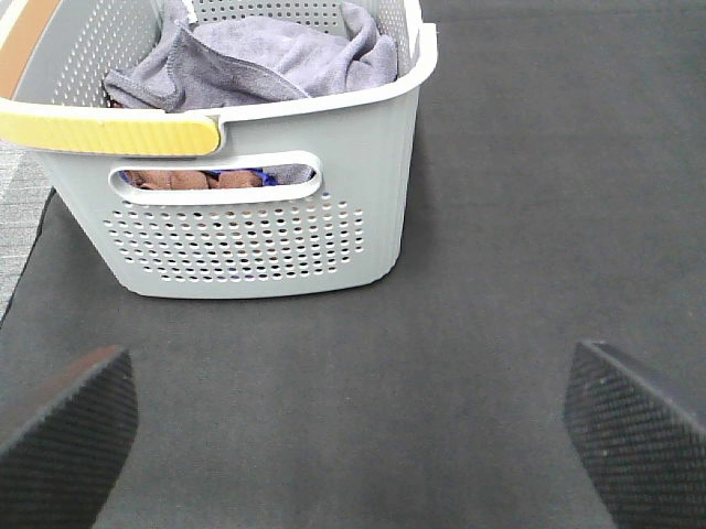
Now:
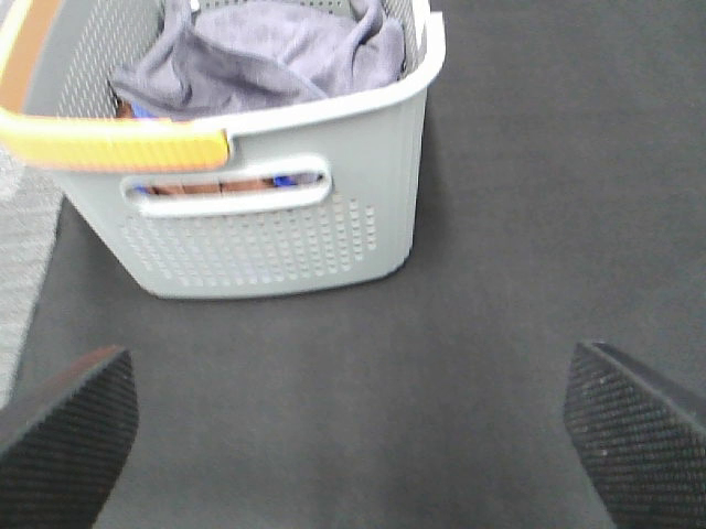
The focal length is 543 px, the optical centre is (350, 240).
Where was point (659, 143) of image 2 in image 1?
[644, 167]
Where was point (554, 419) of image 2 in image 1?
[537, 430]
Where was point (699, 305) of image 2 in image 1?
[683, 323]
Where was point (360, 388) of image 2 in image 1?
[341, 394]
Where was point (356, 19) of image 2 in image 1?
[351, 37]
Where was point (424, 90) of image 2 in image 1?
[416, 93]
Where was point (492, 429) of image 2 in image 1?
[474, 438]
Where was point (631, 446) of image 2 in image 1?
on the gripper
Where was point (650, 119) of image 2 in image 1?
[635, 144]
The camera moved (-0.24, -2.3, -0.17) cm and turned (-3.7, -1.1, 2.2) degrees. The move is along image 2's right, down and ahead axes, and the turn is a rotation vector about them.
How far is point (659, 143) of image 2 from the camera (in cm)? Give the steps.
Match in image 1: (644, 167)
Lens distortion: small
With the camera's turn undone = (644, 167) rotated by (3.7, 1.1, -2.2) degrees = (657, 118)
Parallax in y = 118 - 143 = -25 px
Pixels from centre = 118 - 240 = -122 px
Depth = (focal length * move down - pixels from centre * move ahead) / parallax = (543 * (-2.3) - (-122) * (-0.17)) / (-25) = (-1248.9 - 20.74) / (-25) = -1269.64 / (-25) = 50.8 cm
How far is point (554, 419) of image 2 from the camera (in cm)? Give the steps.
Match in image 1: (537, 430)
Lens distortion: small
With the camera's turn undone = (537, 430) rotated by (3.7, 1.1, -2.2) degrees = (551, 385)
Parallax in y = 385 - 419 = -34 px
Pixels from centre = 385 - 240 = 145 px
Depth = (focal length * move down - pixels from centre * move ahead) / parallax = (543 * (-2.3) - 145 * (-0.17)) / (-34) = (-1248.9 - (-24.65)) / (-34) = -1224.25 / (-34) = 36.0 cm
